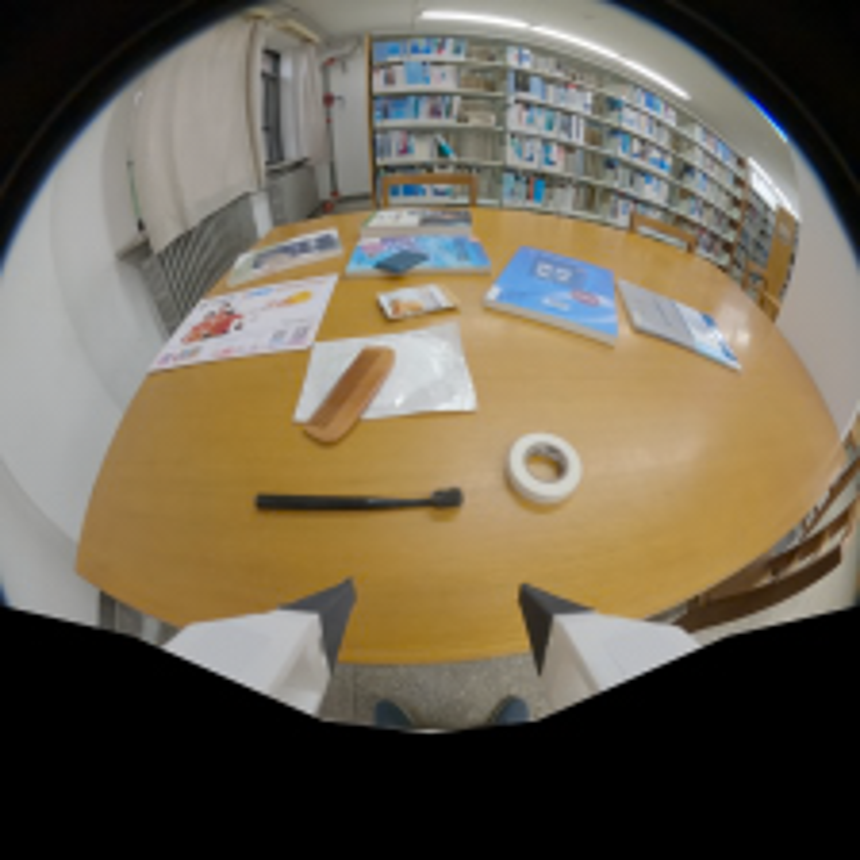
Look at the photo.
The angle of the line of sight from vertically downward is 39°.
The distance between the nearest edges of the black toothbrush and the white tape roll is 4.2 centimeters.
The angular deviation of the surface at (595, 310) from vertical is 89°.
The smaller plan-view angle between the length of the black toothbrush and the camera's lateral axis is 2°.
